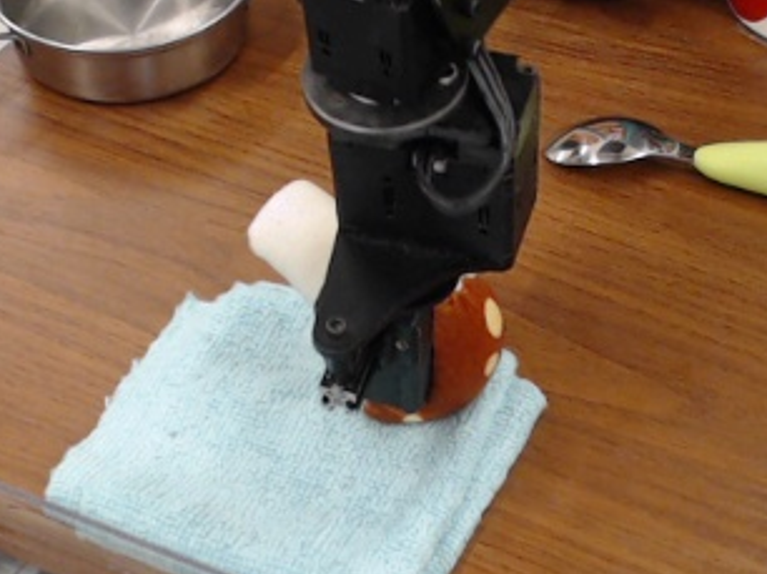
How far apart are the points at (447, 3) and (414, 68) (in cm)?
2.2
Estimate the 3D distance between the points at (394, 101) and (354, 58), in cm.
1.3
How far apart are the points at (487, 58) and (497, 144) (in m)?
0.026
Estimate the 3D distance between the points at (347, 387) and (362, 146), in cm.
6.1
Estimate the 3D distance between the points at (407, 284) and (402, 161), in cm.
3.3
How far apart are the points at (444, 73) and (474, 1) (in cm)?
2.5
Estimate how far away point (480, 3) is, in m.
0.343
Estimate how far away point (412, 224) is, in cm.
38.2
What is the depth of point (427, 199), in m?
0.373
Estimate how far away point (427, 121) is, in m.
0.353
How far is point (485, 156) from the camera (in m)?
0.355
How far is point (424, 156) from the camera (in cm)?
36.1
